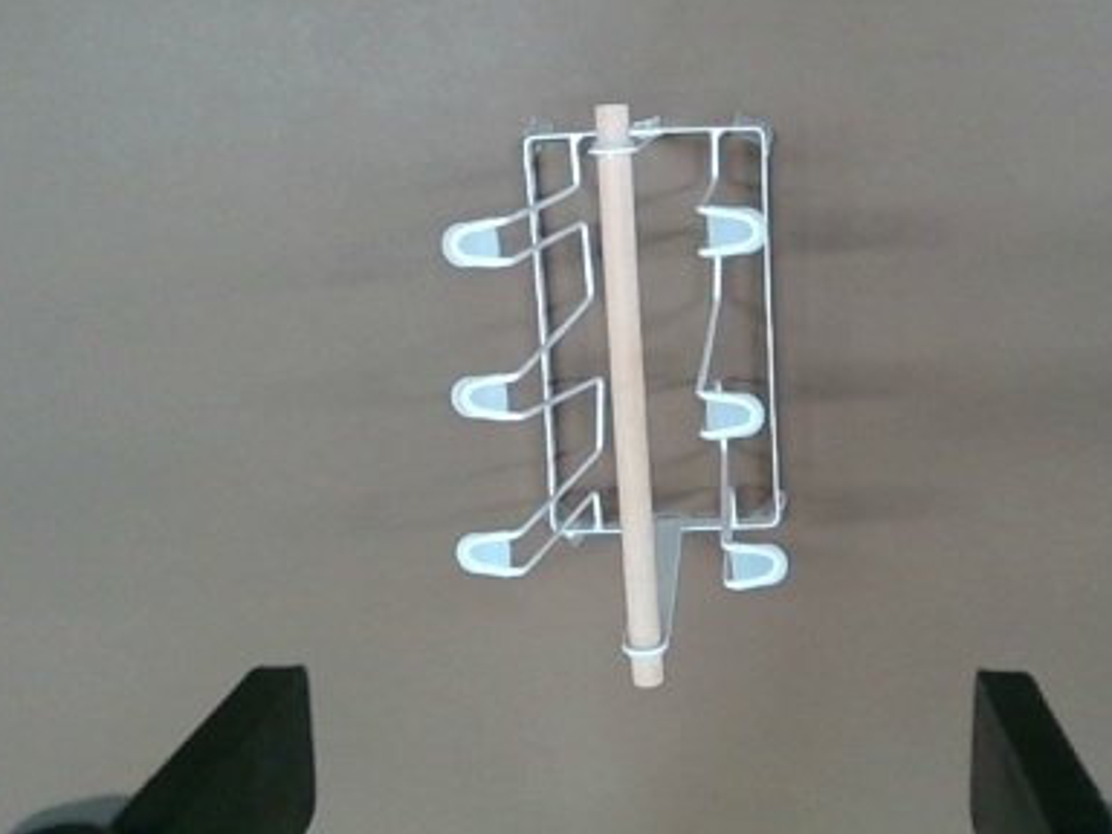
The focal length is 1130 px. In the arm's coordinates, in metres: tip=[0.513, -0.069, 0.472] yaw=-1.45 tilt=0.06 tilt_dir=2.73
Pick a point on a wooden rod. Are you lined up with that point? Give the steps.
Wooden rod: pixel (609, 120)
Where the gripper would land: (719, 308)
Offset right in the image ≈ -0.036 m
Offset up in the image ≈ 0.099 m
Image right, in the arm's axes = (cos(yaw), sin(yaw)) = (cos(-1.45), sin(-1.45)) = (0.121, -0.993)
Image up, in the arm's axes = (-sin(yaw), cos(yaw)) = (0.993, 0.121)
Move = offset right * image right + offset up * image up = -0.036 * (0.121, -0.993) + 0.099 * (0.993, 0.121) = (0.094, 0.048) m
Goal = tip + move = (0.513, -0.069) + (0.094, 0.048) = (0.607, -0.021) m
Length of the move = sqrt(0.094^2 + 0.048^2) = 0.106 m
Lined up (within 0.02 m)? 0.106 >= 0.02, so no
